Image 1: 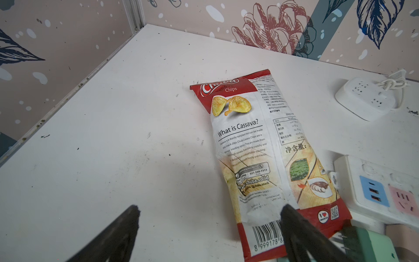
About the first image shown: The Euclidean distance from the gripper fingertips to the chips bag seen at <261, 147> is 153 millimeters.
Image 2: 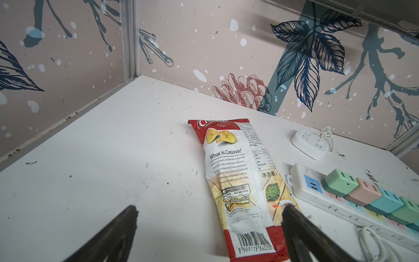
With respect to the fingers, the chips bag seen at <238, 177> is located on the right.
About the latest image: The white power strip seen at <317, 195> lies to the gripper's right.
